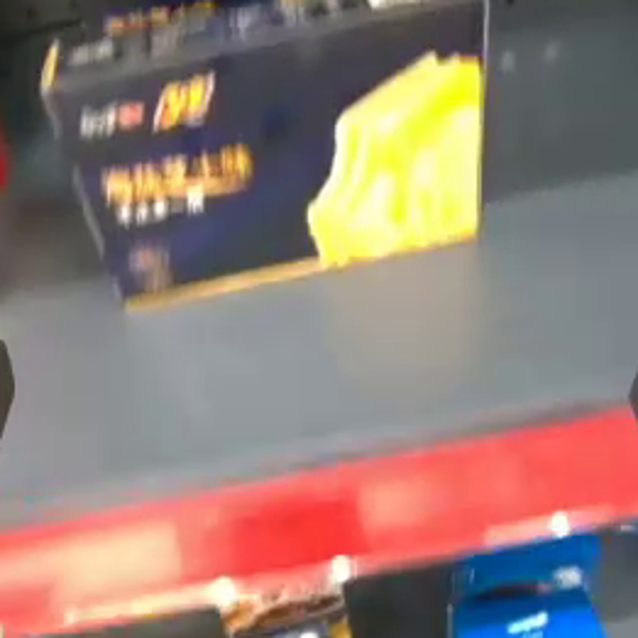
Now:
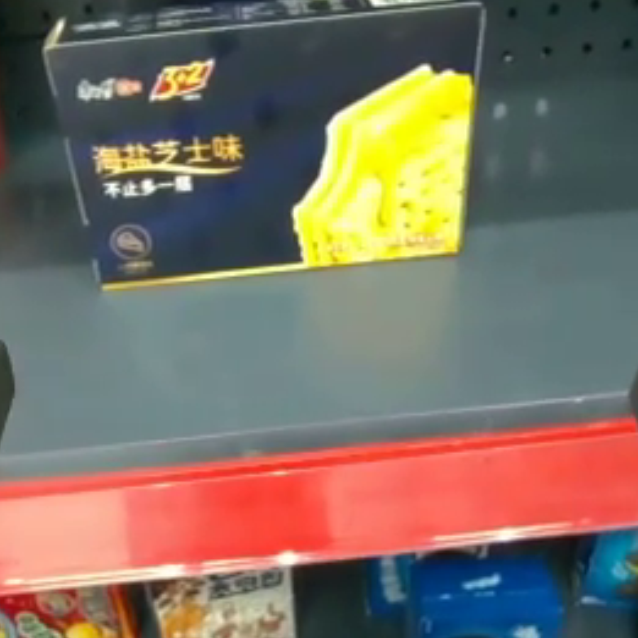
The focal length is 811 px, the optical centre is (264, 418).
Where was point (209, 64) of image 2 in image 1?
[209, 84]
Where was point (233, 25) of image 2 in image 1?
[230, 48]
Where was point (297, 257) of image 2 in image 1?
[314, 256]
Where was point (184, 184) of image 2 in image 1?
[196, 200]
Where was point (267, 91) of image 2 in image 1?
[271, 109]
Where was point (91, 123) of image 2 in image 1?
[97, 149]
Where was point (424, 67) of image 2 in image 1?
[429, 54]
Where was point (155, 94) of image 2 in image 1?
[158, 119]
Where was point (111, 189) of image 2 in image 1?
[123, 213]
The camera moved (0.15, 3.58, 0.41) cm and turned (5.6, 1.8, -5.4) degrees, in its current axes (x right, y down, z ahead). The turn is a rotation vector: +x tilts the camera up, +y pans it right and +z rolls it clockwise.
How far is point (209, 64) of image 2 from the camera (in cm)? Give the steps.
Same point in image 1: (209, 84)
Lens distortion: small
Corrected for the turn = (209, 84) rotated by (-5.6, -1.8, 5.4) degrees = (213, 168)
Disparity in y = 168 - 64 = 104 px
Pixels from centre = 168 - 418 = -250 px
Depth = (focal length · move down - pixels from centre · move ahead) / disparity = (811 · 3.58 - (-250) · 0.41) / 104 = (2903.38 - (-102.5)) / 104 = 3005.88 / 104 = 28.9 cm
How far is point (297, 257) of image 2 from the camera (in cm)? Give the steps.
Same point in image 1: (314, 256)
Lens distortion: small
Corrected for the turn = (314, 256) rotated by (-5.6, -1.8, 5.4) degrees = (299, 341)
Disparity in y = 341 - 257 = 84 px
Pixels from centre = 341 - 418 = -77 px
Depth = (focal length · move down - pixels from centre · move ahead) / disparity = (811 · 3.58 - (-77) · 0.41) / 84 = (2903.38 - (-31.57)) / 84 = 2934.95 / 84 = 34.9 cm
